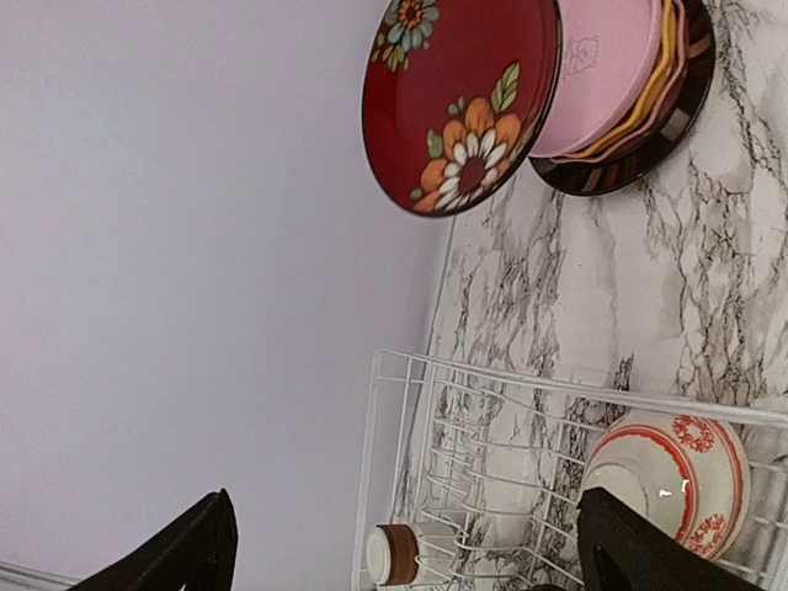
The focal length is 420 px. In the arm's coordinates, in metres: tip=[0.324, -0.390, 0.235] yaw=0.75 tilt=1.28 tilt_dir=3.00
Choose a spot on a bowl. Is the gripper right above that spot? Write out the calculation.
Bowl: at (680, 470)
Where the gripper would land: (711, 464)
Offset right in the image ≈ -0.013 m
Offset up in the image ≈ 0.000 m
Image right, in the arm's axes = (cos(yaw), sin(yaw)) = (cos(0.75), sin(0.75)) = (0.732, 0.682)
Image up, in the arm's axes = (-sin(yaw), cos(yaw)) = (-0.682, 0.732)
Move = offset right · image right + offset up · image up = -0.013 · (0.732, 0.682) + 0.000 · (-0.682, 0.732) = (-0.010, -0.009) m
Goal = tip + move = (0.324, -0.390) + (-0.010, -0.009) = (0.314, -0.399) m
Distance to move = √((-0.010)² + (-0.009)²) = 0.013 m
Lined up (within 0.02 m)? 0.013 < 0.02, so yes
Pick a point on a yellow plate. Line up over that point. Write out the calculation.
Yellow plate: at (660, 74)
Where the gripper would land: (711, 464)
Offset right in the image ≈ 0.051 m (measured parallel to the ground, though from here the point appears left of the landing spot)
Offset up in the image ≈ 0.227 m
Image right, in the arm's axes = (cos(yaw), sin(yaw)) = (cos(0.75), sin(0.75)) = (0.732, 0.682)
Image up, in the arm's axes = (-sin(yaw), cos(yaw)) = (-0.682, 0.732)
Move = offset right · image right + offset up · image up = 0.051 · (0.732, 0.682) + 0.227 · (-0.682, 0.732) = (-0.117, 0.201) m
Goal = tip + move = (0.324, -0.390) + (-0.117, 0.201) = (0.207, -0.189) m
Distance to move = √((-0.117)² + 0.201²) = 0.233 m
Lined up already (within 0.02 m)? 0.233 ≥ 0.02, so no
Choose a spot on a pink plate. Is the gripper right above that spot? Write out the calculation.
Pink plate: at (611, 36)
Where the gripper would land: (711, 464)
Offset right in the image ≈ 0.039 m (measured parallel to the ground, though from here the point appears left of the landing spot)
Offset up in the image ≈ 0.286 m
Image right, in the arm's axes = (cos(yaw), sin(yaw)) = (cos(0.75), sin(0.75)) = (0.732, 0.682)
Image up, in the arm's axes = (-sin(yaw), cos(yaw)) = (-0.682, 0.732)
Move = offset right · image right + offset up · image up = 0.039 · (0.732, 0.682) + 0.286 · (-0.682, 0.732) = (-0.167, 0.236) m
Goal = tip + move = (0.324, -0.390) + (-0.167, 0.236) = (0.157, -0.154) m
Distance to move = √((-0.167)² + 0.236²) = 0.289 m
Lined up (within 0.02 m)? 0.289 ≥ 0.02, so no
